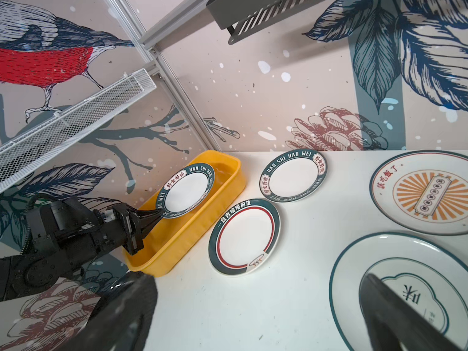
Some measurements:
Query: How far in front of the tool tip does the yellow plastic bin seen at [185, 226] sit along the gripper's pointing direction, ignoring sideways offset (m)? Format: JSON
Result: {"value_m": 0.307}
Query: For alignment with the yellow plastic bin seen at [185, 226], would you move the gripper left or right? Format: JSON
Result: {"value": "left"}
